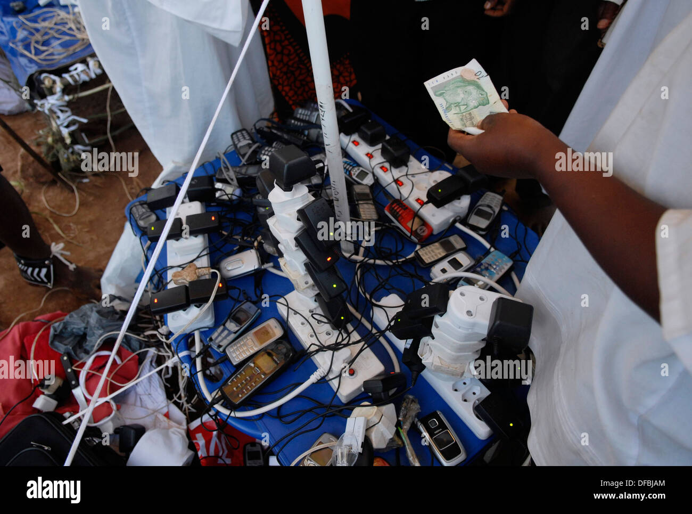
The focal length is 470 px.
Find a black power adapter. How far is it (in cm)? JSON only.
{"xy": [456, 186], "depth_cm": 61.2}
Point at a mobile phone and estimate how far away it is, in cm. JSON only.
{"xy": [257, 372], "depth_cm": 52.5}
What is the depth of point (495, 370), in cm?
48.0
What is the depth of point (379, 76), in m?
0.801
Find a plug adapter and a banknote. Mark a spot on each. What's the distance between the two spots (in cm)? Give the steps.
Plug adapter: pixel (510, 324), depth ≈ 40.7 cm
Banknote: pixel (465, 96), depth ≈ 53.3 cm
Offset across the image ≈ 24.2 cm
Depth offset = 53.3 − 40.7 = 12.6 cm
Total distance = √(offset across the image² + depth offset²) = √(24.2² + 12.6²) = 27.3 cm
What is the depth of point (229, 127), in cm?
81.0
